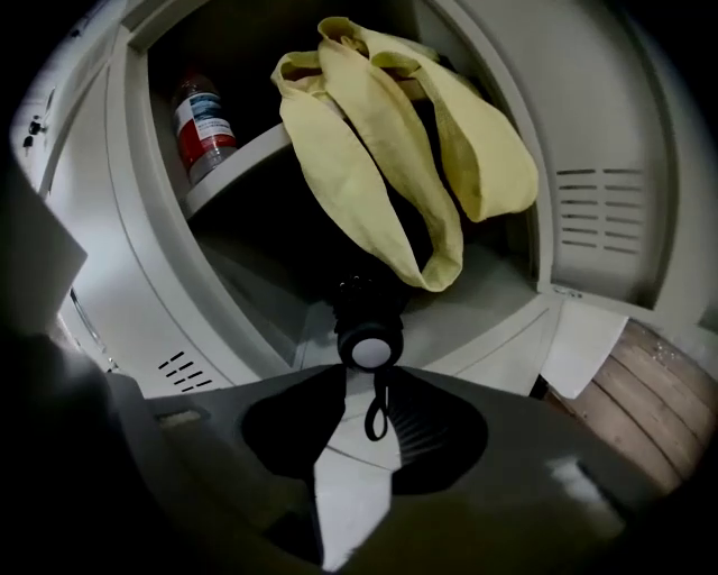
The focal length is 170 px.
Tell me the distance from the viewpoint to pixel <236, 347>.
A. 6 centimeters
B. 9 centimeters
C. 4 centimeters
B.
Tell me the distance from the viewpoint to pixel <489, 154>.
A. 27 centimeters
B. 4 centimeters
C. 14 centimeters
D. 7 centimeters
D.
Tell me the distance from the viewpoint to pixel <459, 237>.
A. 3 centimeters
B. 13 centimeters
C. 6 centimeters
B.
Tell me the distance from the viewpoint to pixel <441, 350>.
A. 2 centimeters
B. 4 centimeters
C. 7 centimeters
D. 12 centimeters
D.
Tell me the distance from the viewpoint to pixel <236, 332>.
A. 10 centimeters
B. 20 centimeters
A.
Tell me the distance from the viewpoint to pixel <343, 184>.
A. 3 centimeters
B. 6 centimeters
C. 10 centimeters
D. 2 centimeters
C.
